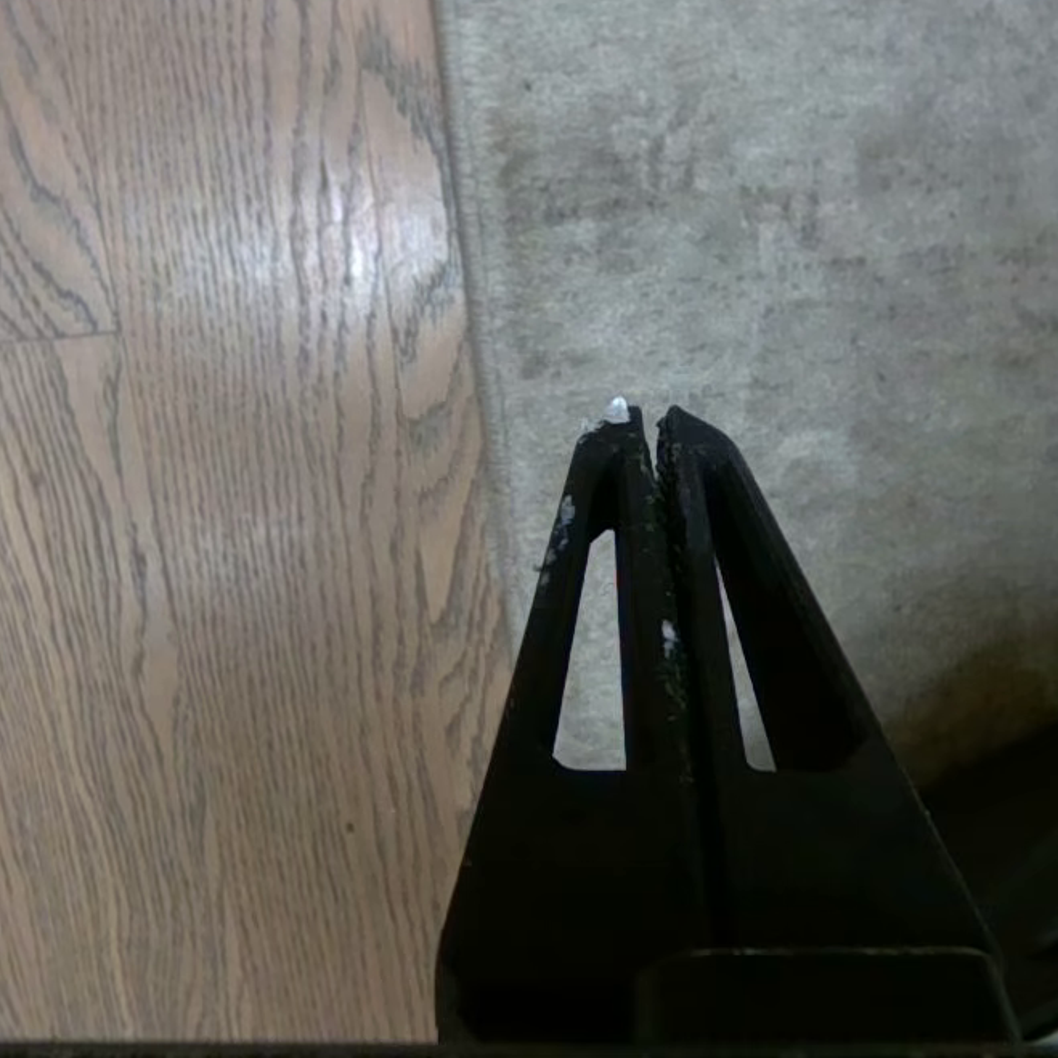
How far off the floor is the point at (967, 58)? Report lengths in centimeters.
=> 0.0cm
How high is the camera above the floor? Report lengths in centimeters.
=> 48.1cm
